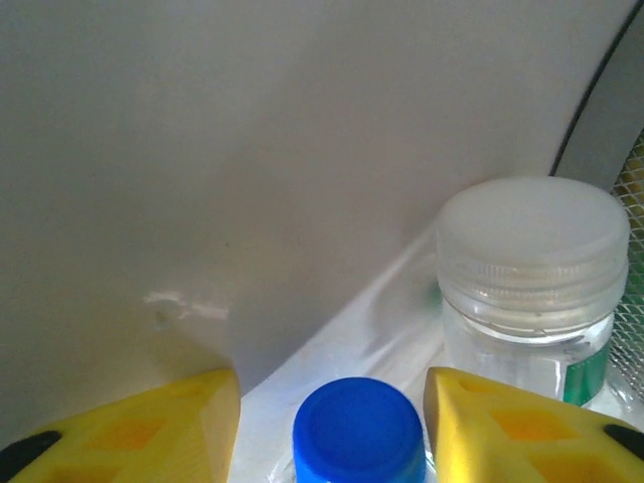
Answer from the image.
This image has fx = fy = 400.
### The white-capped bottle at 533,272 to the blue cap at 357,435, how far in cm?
5.2cm

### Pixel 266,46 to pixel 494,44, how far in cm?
5.5cm

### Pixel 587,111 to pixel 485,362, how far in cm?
8.1cm

